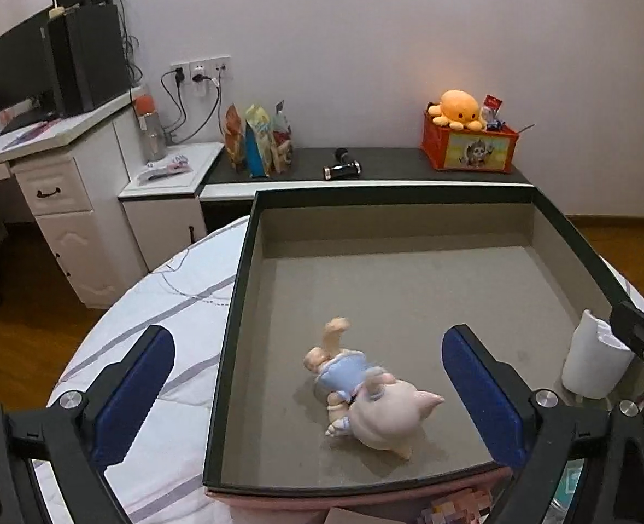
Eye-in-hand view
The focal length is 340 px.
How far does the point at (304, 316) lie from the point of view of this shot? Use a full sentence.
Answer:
The camera sees the point at (304, 316) at a depth of 0.248 meters.
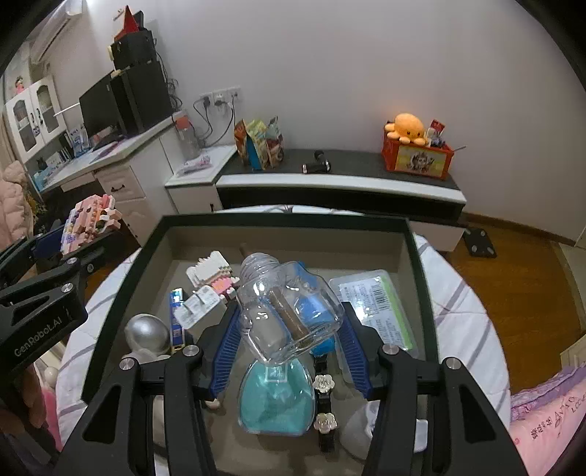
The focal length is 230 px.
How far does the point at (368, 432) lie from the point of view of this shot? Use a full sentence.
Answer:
The camera sees the point at (368, 432) at a depth of 0.095 meters.
